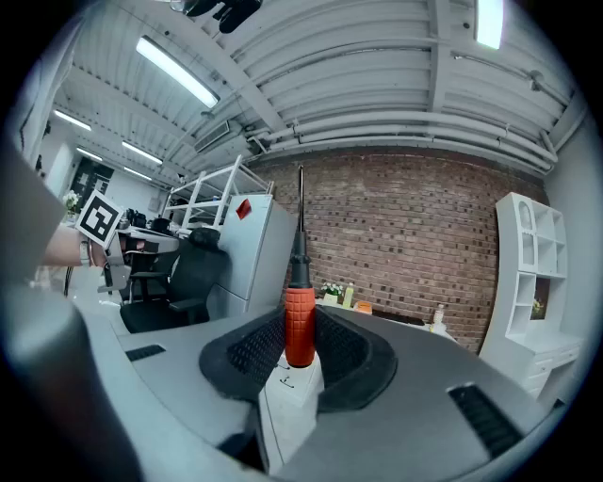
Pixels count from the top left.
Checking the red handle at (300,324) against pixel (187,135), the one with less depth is the red handle at (300,324).
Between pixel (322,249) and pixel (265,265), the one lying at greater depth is pixel (322,249).
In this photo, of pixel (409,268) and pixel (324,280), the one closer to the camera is pixel (409,268).
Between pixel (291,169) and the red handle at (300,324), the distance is 7ft.
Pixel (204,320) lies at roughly 3ft from the camera.
